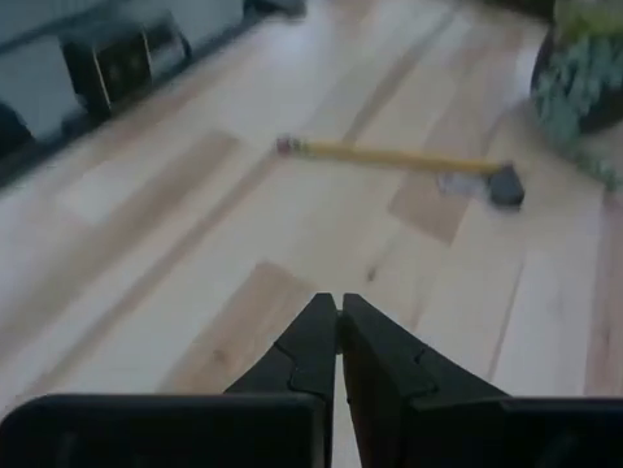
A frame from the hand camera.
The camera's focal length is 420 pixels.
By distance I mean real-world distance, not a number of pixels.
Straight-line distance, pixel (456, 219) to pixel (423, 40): 242 millimetres.
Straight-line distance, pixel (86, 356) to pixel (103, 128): 159 millimetres.
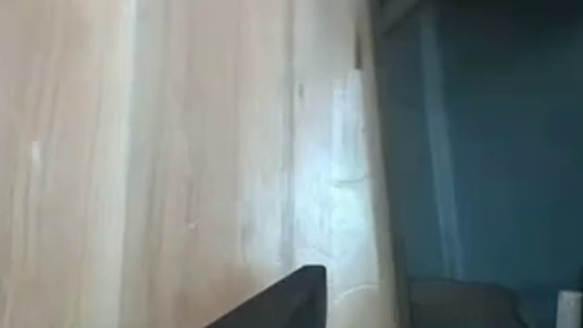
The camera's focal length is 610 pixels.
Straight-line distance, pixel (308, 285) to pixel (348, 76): 67 millimetres.
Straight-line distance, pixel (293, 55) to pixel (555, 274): 86 millimetres.
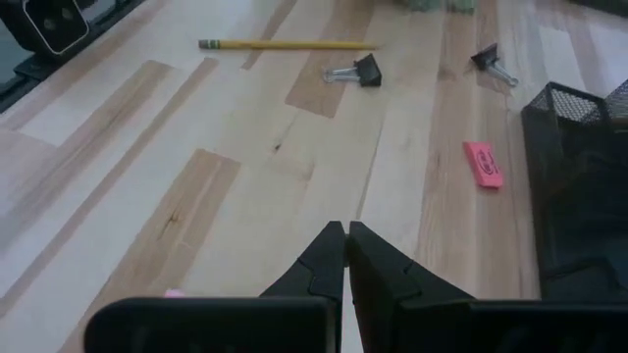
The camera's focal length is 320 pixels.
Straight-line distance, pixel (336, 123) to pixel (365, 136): 28 millimetres.
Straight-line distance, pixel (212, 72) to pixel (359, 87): 139 millimetres.
